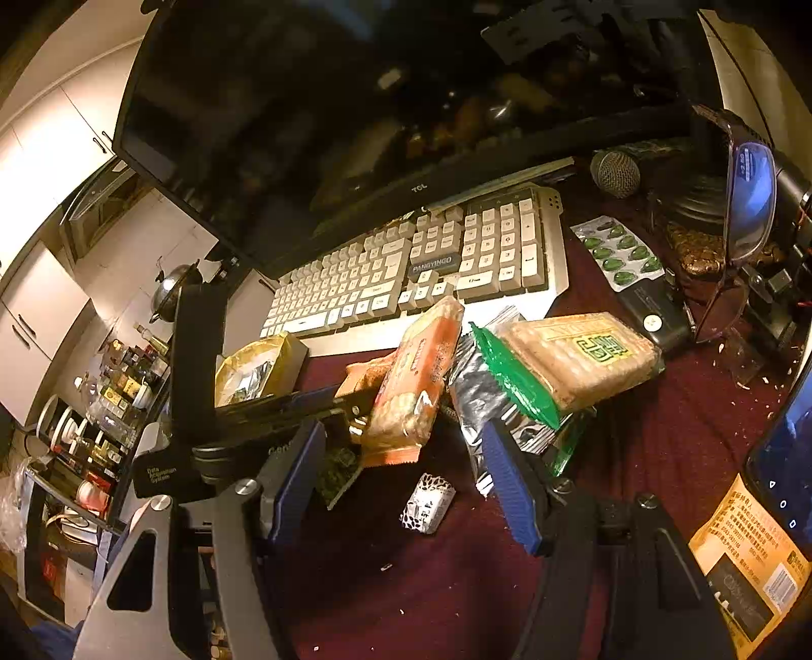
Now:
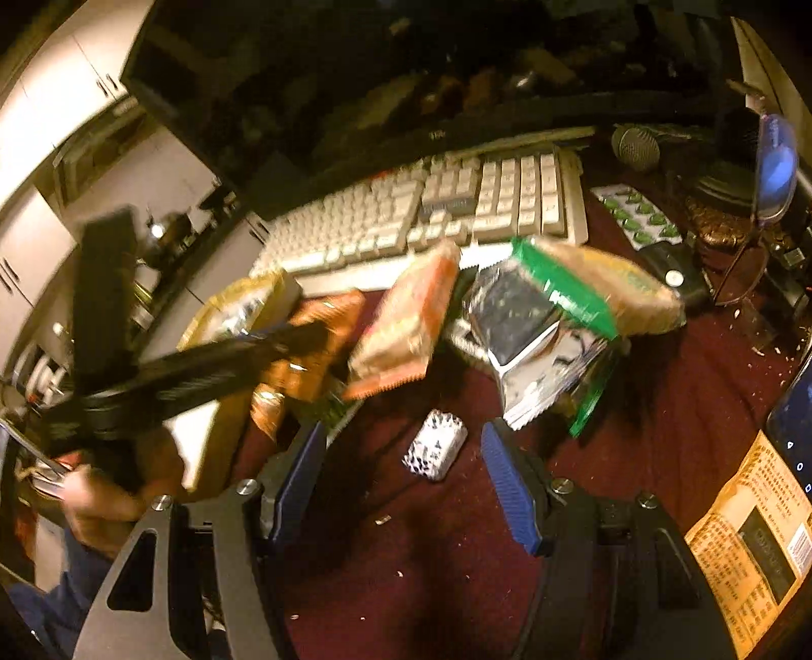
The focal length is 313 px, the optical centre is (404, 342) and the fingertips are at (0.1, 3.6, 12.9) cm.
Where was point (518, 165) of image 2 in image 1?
[498, 214]
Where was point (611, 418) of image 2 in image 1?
[586, 472]
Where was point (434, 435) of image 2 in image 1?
[425, 496]
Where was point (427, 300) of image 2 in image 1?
[425, 369]
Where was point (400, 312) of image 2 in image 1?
[402, 385]
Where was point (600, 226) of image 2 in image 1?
[581, 269]
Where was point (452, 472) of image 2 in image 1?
[442, 527]
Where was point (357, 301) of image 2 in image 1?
[364, 376]
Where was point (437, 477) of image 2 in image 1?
[428, 532]
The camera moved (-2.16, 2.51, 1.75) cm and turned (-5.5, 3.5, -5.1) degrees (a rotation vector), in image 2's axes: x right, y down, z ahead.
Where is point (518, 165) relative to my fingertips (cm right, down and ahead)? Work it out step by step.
Same point in image 1: (498, 214)
Lens distortion: too large to triangulate
Depth: about 24.4 cm
Right of the camera: about 10.6 cm
Down from the camera: about -16.5 cm
Offset = (right, down, depth) - fingertips = (10.6, -16.5, 24.4) - (0.1, 3.6, 12.9) = (10.5, -20.1, 11.5) cm
If I closed now, would that point be between the fingertips? no
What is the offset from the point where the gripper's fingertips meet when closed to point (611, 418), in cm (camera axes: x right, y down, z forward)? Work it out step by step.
Same point in image 1: (586, 472)
Lens distortion: too large to triangulate
Depth: about 12.5 cm
Right of the camera: about 10.1 cm
Down from the camera: about 3.7 cm
Offset = (right, down, depth) - fingertips = (10.1, 3.7, 12.5) - (0.1, 3.6, 12.9) = (10.0, 0.1, -0.4) cm
If I closed now, would that point be between the fingertips? no
